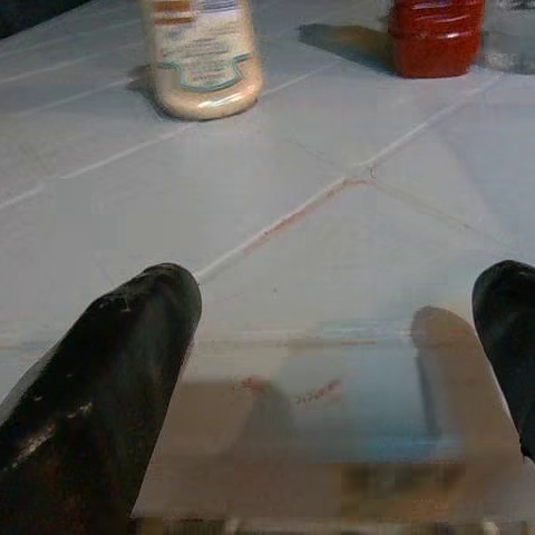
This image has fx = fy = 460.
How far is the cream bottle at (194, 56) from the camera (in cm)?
24.3
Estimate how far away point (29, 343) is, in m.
0.136
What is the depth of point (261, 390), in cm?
11.5
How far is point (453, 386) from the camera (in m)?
0.112
